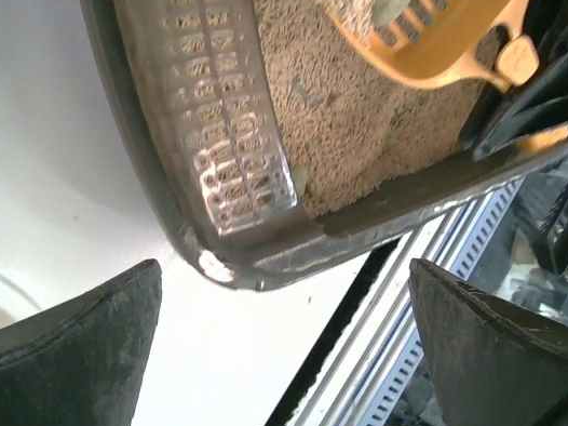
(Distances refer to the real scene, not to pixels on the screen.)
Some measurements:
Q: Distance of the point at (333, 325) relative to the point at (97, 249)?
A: Around 0.21m
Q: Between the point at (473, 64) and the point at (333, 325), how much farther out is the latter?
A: Around 0.14m
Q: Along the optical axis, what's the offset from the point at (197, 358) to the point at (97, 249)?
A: Around -0.05m
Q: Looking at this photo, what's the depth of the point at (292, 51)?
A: Around 0.28m
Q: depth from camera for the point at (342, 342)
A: Around 0.38m
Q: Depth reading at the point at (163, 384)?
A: Around 0.29m
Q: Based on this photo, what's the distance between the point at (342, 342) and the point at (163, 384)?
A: Around 0.16m
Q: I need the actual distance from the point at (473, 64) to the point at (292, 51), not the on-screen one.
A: Around 0.11m
